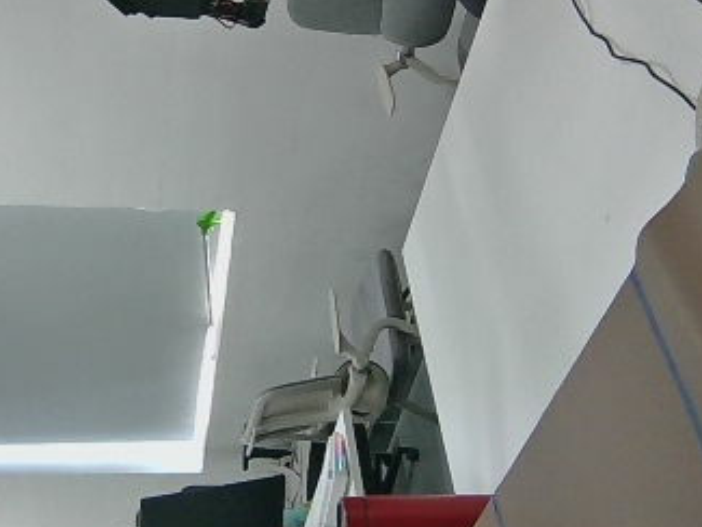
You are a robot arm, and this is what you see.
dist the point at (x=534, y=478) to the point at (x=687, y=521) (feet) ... 0.9
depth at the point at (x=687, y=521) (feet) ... 2.6
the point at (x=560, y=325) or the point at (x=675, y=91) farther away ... point at (x=560, y=325)
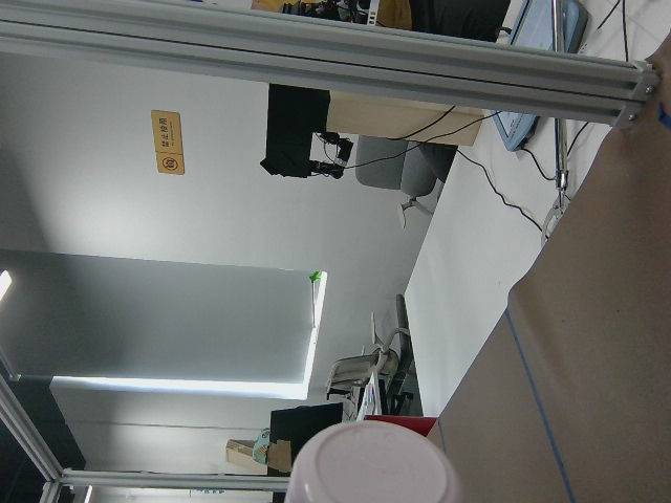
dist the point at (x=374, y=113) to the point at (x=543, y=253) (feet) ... 2.1
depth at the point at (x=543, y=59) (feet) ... 1.6
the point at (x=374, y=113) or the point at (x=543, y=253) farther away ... point at (x=374, y=113)
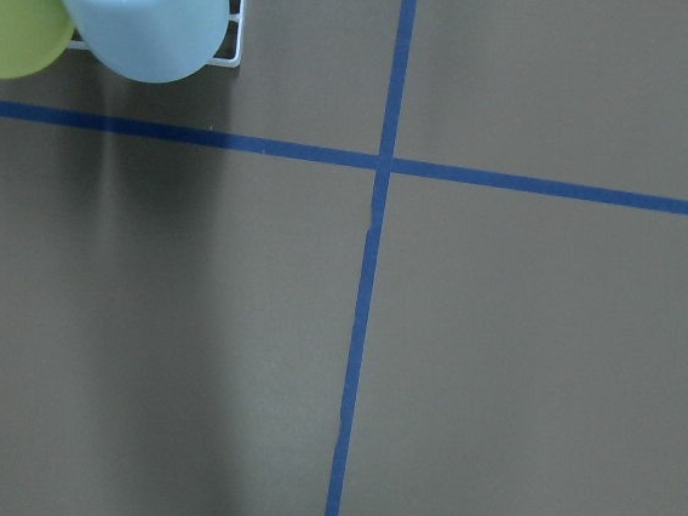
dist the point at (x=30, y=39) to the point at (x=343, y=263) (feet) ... 0.7
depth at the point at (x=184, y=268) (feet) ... 1.2
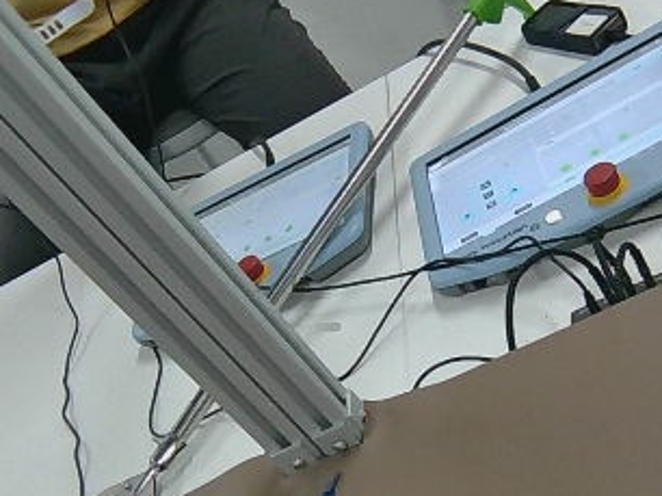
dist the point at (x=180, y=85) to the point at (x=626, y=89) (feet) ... 2.8
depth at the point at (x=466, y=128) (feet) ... 3.5
